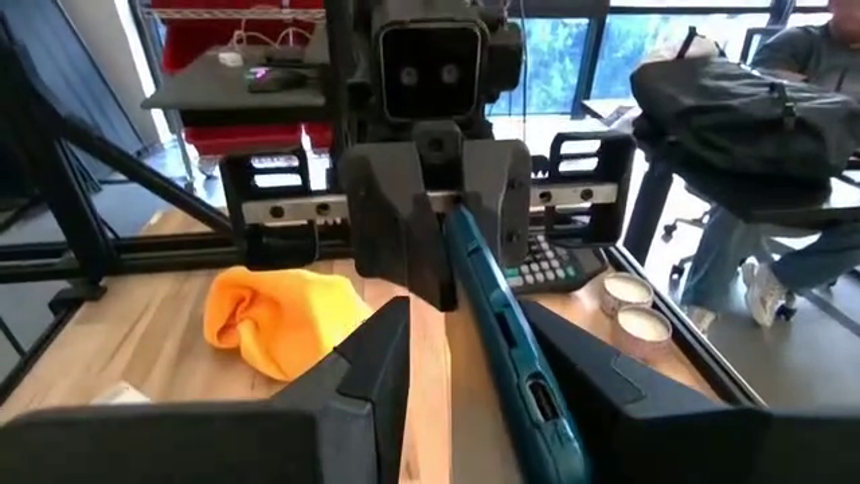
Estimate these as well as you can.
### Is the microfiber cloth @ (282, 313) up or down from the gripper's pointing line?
It's down in the gripper's frame.

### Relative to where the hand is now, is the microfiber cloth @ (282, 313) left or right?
Looks like left.

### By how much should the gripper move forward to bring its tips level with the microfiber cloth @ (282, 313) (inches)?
Estimated 12.5 in.

